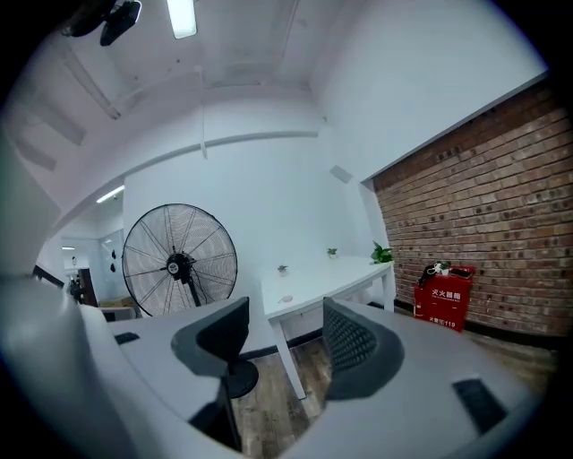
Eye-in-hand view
Question: Who's closer to the camera, the surface at (293, 236) or the surface at (362, 328)?
Answer: The surface at (362, 328).

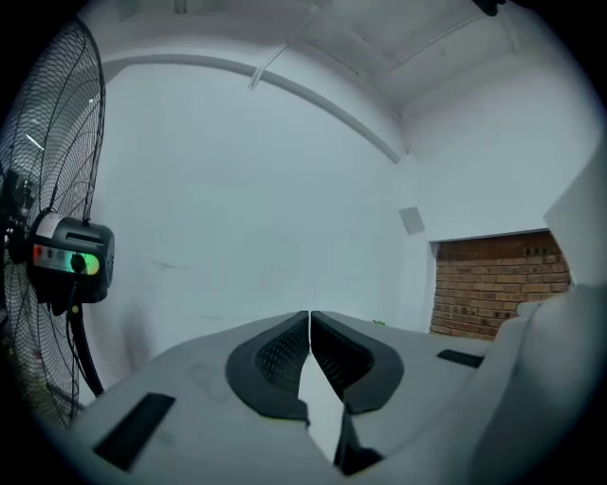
Question: Who's closer to the camera, the surface at (216, 178) or the surface at (379, 148)?
Answer: The surface at (216, 178).

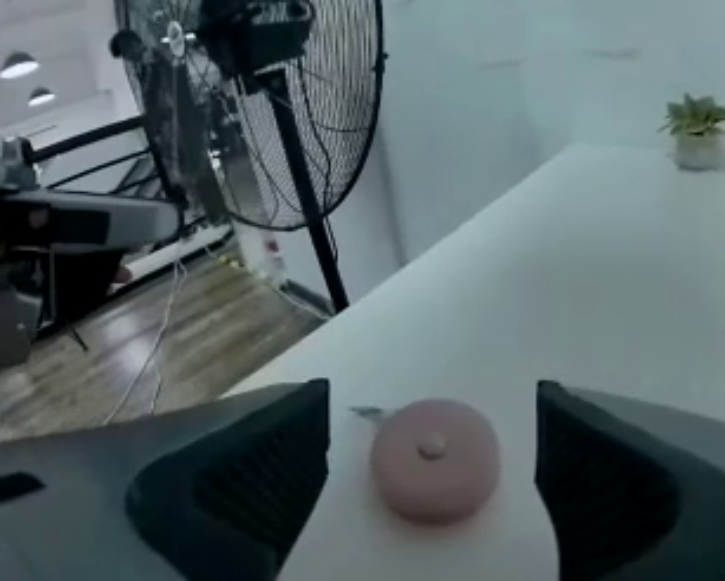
Question: Who's closer to the camera, the surface at (459, 367) or the surface at (367, 350)?
Answer: The surface at (459, 367).

